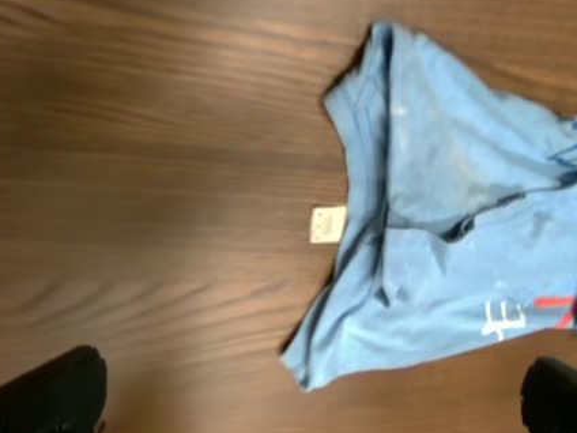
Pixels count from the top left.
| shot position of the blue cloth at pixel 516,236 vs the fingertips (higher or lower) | higher |
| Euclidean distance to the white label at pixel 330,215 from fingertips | 20.6 centimeters |
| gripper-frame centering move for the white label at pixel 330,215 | 0.9 centimeters right; 6.0 centimeters down |
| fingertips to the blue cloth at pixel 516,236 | 25.8 centimeters |
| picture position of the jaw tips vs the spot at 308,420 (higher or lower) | higher |
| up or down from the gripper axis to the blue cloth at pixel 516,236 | down |
